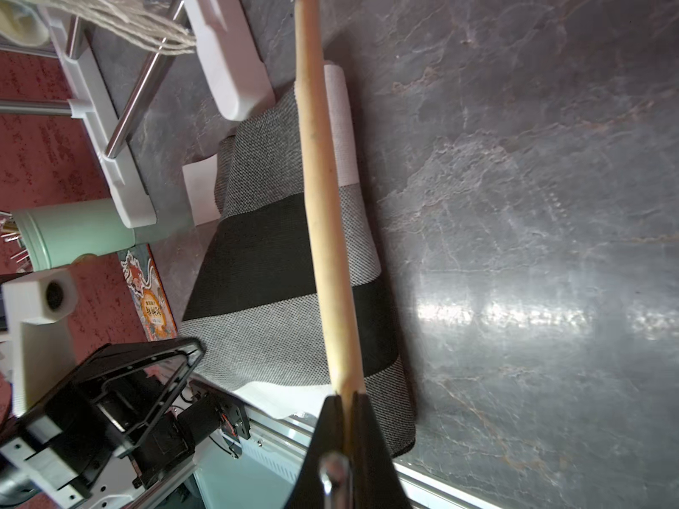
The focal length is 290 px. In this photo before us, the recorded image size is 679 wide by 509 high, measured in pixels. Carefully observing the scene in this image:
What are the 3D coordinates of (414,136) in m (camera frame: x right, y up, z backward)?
(0.054, 0.079, -0.203)

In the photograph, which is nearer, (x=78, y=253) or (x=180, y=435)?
(x=180, y=435)

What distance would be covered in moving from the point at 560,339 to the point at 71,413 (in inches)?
12.49

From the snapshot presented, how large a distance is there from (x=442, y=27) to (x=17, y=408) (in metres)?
0.344

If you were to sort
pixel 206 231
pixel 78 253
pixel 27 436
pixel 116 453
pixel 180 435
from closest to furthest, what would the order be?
pixel 27 436 < pixel 116 453 < pixel 206 231 < pixel 180 435 < pixel 78 253

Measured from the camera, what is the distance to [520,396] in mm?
210

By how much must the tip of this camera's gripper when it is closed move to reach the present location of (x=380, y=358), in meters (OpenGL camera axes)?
(0.031, -0.029, -0.136)

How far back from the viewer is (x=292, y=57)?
0.813 ft

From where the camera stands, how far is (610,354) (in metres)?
0.169

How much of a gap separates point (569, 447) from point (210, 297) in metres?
0.282

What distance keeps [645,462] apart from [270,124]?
1.109 feet

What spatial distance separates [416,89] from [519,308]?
0.156 metres

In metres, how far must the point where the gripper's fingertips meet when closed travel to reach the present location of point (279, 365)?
0.145

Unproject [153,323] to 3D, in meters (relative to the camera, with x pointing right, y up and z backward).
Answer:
(-0.429, -0.148, -0.671)

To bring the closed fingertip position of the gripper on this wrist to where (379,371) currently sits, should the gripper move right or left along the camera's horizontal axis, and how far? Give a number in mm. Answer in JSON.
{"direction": "right", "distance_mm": 30}

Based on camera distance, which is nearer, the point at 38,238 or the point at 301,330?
the point at 301,330

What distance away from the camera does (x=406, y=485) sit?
1.015 feet

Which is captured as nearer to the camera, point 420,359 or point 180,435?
point 420,359

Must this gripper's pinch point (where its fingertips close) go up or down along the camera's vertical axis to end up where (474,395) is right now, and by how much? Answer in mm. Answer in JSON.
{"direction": "down", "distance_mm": 57}

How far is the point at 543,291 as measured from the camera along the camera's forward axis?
0.595 ft

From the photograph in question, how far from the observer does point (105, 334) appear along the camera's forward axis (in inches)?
27.28

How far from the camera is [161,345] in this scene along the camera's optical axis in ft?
0.748

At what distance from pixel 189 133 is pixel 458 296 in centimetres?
37.9

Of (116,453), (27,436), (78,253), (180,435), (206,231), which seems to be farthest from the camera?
(78,253)

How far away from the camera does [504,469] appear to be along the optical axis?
0.235m

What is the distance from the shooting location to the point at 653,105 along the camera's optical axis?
0.132 metres

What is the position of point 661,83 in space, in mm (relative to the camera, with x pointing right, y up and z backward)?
(149, 74, -129)
